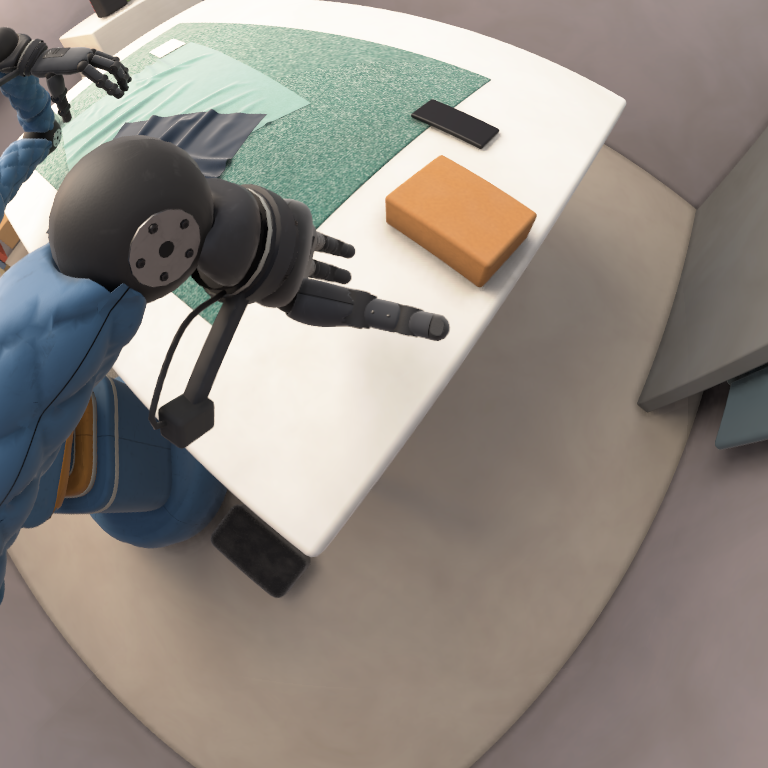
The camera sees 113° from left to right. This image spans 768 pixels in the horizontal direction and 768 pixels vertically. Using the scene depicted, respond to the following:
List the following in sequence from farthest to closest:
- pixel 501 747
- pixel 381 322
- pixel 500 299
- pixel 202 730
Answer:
pixel 202 730
pixel 501 747
pixel 500 299
pixel 381 322

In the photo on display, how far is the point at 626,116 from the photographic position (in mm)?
1308

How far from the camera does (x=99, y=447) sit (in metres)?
0.690

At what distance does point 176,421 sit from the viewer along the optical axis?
15.8cm

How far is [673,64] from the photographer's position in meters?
0.910

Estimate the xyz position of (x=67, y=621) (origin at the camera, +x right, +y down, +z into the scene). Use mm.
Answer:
(-1278, 959, 980)

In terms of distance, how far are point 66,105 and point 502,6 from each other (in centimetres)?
190.9

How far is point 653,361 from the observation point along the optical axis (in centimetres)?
120.5

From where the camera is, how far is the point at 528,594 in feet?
3.349

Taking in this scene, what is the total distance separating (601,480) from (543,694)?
2.461ft

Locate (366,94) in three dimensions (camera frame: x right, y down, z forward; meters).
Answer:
(-0.033, -0.540, 0.583)

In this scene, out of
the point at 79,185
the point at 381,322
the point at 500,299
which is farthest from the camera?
the point at 500,299

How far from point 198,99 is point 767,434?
146.2 centimetres

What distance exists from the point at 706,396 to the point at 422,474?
3.777 ft

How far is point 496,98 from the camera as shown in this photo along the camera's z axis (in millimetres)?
582

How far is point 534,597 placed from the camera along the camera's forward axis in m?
1.017

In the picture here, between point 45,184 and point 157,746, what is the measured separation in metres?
1.853

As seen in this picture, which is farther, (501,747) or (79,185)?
(501,747)

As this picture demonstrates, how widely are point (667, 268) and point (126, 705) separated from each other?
9.424 ft

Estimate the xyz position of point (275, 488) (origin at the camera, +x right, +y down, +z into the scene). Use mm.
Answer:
(-120, 115, 406)

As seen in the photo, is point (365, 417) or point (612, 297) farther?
point (612, 297)

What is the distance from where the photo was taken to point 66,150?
0.615 m

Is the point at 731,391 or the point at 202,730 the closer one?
the point at 731,391
